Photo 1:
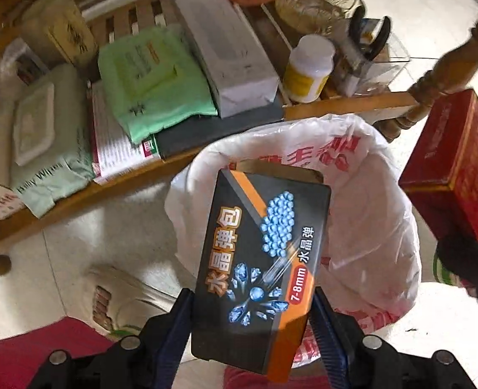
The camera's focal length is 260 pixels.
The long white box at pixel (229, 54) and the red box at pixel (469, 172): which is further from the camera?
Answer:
The long white box
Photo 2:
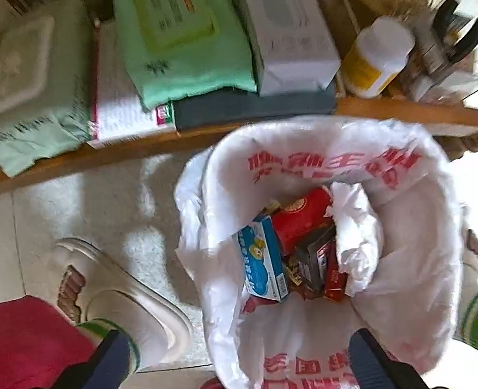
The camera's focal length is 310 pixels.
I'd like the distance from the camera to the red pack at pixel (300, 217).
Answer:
35.7 cm
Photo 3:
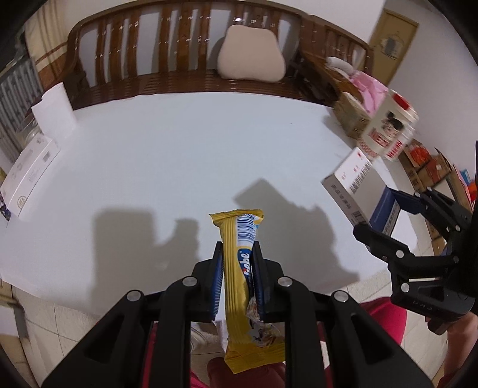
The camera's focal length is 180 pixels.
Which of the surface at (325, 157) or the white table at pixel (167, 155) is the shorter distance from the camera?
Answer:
The white table at pixel (167, 155)
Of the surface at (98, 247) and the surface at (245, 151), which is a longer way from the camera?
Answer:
The surface at (245, 151)
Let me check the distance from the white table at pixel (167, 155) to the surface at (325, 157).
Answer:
30.9 cm
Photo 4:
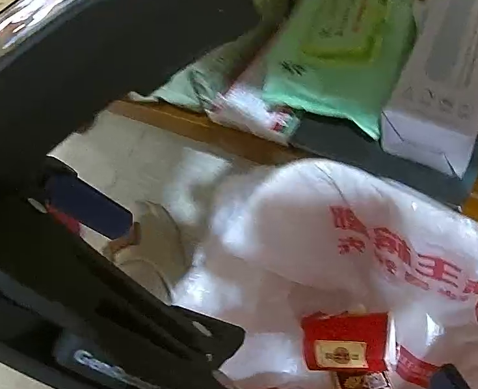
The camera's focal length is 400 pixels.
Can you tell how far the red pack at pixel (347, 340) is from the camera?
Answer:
33.7 cm
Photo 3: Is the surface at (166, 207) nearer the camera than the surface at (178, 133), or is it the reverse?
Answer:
The surface at (166, 207)
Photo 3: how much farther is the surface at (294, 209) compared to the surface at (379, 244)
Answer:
16.6 cm
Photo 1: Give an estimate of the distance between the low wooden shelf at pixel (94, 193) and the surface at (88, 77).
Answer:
17.3 cm
